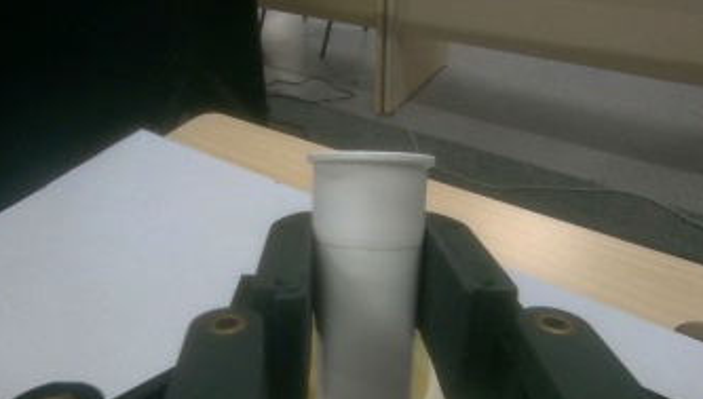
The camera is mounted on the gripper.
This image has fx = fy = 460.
Input: How much distance separates the camera from the white tube at (368, 281)?
Output: 78 mm
Input: How much distance separates the camera from the spot at pixel (653, 330)?
Output: 301 mm
Input: How much distance separates the camera from the spot at pixel (419, 201)?
Output: 80 mm
Input: How much distance separates the camera from the spot at pixel (3, 267)?
Output: 347 mm
Input: How much distance separates the camera from the spot at pixel (393, 226)?
Output: 77 mm
Input: How much distance separates the camera from the spot at pixel (112, 159)?
Output: 464 mm
